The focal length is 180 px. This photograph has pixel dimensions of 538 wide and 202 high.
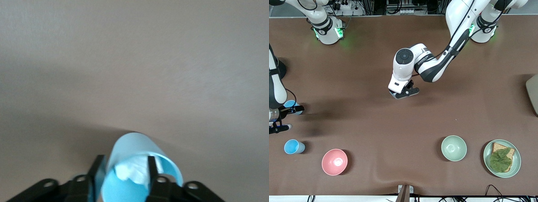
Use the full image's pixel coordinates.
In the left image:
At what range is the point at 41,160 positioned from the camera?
0.23m

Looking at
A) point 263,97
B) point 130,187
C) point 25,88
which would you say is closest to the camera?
point 130,187

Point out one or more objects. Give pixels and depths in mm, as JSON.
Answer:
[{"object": "blue cup", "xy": [126, 194], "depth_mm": 182}]

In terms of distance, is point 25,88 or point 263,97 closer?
point 25,88

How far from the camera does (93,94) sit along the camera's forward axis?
22.7 centimetres

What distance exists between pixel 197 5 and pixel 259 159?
0.24 metres

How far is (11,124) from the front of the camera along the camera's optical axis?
0.739 ft

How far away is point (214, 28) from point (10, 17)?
0.810ft

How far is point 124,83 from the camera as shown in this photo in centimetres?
22.8

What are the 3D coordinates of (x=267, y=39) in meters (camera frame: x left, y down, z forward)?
(-0.178, -0.082, 0.232)

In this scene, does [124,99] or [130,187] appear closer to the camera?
[130,187]

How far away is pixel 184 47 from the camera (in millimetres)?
226

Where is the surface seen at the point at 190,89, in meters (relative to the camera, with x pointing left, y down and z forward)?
(-0.075, -0.015, 0.235)

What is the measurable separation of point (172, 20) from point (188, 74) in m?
0.07

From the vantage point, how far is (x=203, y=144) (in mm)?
249

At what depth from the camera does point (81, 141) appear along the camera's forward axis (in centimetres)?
23.5

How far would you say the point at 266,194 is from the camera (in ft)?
0.88

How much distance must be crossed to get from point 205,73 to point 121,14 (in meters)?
0.13
